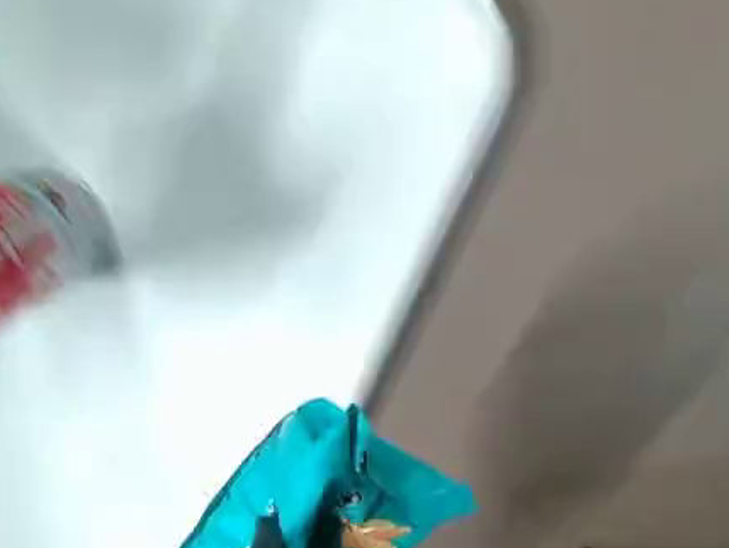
whats closer to the camera the surface at <119, 279> or the surface at <471, 65> Answer: surface at <471, 65>
What distance is the surface at <46, 165> from the camera at (inches)? Round it. Answer: 11
Tell me the distance from the camera to the surface at <75, 155>. Give it in inches. Round it. Answer: 11
Estimate the distance between the camera and the surface at <211, 453>. Give it in inches. Round it. Answer: 12
The surface at <5, 191> is how far from the camera (inches)? Round it. Answer: 10
From where this photo was taken, how far away is the surface at <626, 89> (inches)? Round it. Answer: 9
